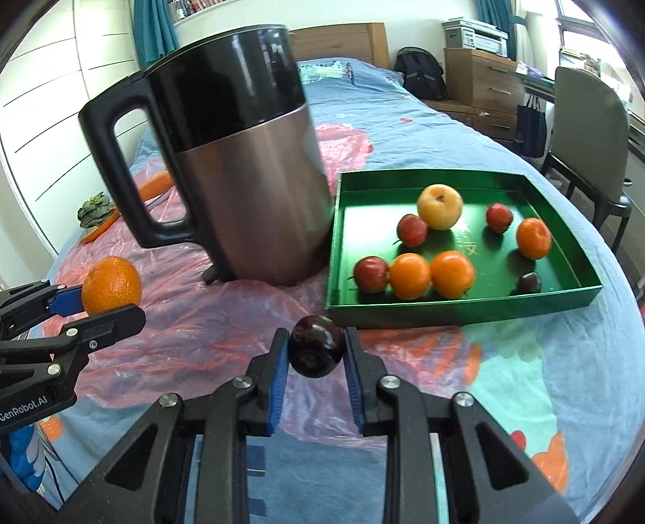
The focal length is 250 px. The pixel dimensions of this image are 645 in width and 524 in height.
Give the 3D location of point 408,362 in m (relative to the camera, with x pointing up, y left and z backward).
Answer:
(-0.062, -0.063, -0.151)

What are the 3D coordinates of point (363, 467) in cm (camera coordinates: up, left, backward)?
(-12.5, -3.1, -11.8)

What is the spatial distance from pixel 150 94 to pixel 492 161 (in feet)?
1.735

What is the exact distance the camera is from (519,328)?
0.158 meters

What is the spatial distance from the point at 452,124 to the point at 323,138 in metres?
0.425

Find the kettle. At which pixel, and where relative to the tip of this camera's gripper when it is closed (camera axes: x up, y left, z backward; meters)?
(242, 177), offset (0.105, 0.054, -0.039)

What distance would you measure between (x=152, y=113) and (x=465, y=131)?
0.713m

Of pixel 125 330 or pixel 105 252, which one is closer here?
pixel 125 330

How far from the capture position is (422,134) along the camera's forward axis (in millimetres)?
484

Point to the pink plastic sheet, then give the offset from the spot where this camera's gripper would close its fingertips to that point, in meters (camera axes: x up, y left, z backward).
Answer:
[226, 319], offset (-0.008, 0.083, -0.086)

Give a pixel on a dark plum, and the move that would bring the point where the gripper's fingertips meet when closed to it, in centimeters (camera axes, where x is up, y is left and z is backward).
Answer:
(317, 351), offset (0.2, 0.0, 2.7)

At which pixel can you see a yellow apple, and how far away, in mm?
(440, 206), 228 mm

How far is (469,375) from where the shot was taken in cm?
14.5

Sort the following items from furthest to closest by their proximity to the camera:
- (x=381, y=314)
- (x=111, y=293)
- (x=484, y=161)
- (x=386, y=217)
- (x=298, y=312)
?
(x=484, y=161) > (x=386, y=217) > (x=298, y=312) > (x=381, y=314) > (x=111, y=293)

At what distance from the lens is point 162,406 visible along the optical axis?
60 millimetres

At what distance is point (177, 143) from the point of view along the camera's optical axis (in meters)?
0.146

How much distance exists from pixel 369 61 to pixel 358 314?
176.9cm

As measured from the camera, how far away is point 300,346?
0.105m

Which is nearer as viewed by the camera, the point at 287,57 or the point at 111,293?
the point at 111,293

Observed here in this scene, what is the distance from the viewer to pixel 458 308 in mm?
163

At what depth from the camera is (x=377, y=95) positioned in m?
0.939

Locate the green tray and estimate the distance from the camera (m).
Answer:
(460, 310), 0.165 m
